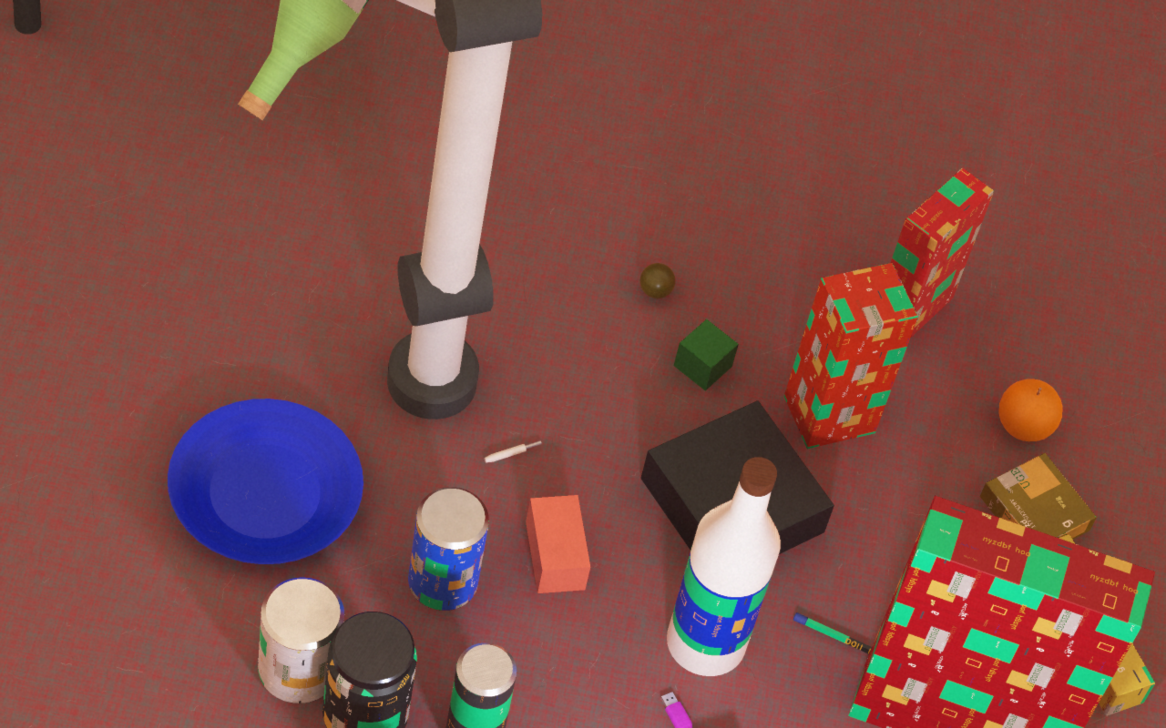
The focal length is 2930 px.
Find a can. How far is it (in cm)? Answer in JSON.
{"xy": [298, 638], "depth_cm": 259.4}
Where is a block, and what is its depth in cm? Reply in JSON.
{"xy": [705, 354], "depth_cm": 290.2}
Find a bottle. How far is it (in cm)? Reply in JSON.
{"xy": [726, 577], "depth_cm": 259.8}
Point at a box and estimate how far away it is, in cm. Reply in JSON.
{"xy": [999, 628], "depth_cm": 254.2}
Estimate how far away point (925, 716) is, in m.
2.70
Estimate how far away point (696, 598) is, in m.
2.65
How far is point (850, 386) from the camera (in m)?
2.83
